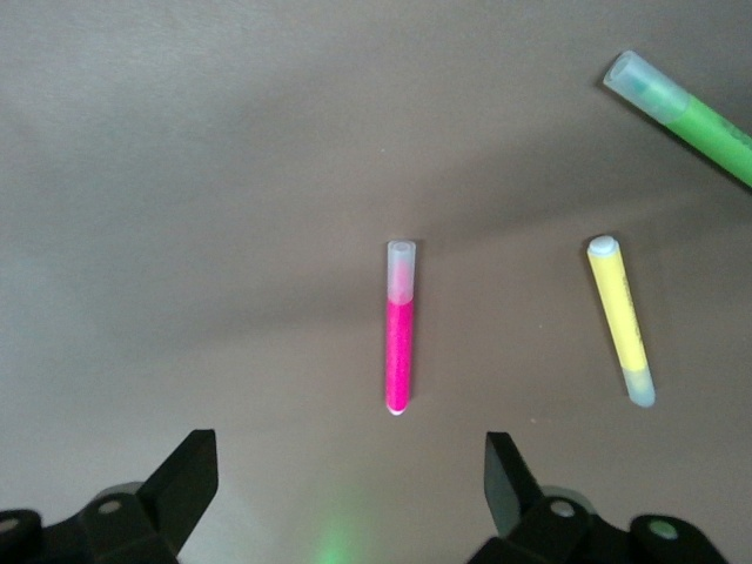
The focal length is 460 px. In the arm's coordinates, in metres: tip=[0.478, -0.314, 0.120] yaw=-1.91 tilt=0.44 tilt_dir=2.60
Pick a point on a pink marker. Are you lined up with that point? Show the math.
Pink marker: pixel (400, 330)
Spot straight below the gripper: (381, 285)
Error right in the image ~ 0.012 m
Error up in the image ~ -0.025 m
Image right, in the arm's axes = (cos(yaw), sin(yaw)) = (cos(-1.91), sin(-1.91)) = (-0.333, -0.943)
Image up, in the arm's axes = (-sin(yaw), cos(yaw)) = (0.943, -0.333)
Move = error right * image right + error up * image up = 0.012 * (-0.333, -0.943) + (-0.025) * (0.943, -0.333) = (-0.028, -0.003) m
Target = tip + move = (0.478, -0.314) + (-0.028, -0.003) = (0.450, -0.317) m
Distance to move = sqrt((-0.028)**2 + (-0.003)**2) = 0.028 m
Lined up (within 0.02 m)? 0.028 >= 0.02, so no
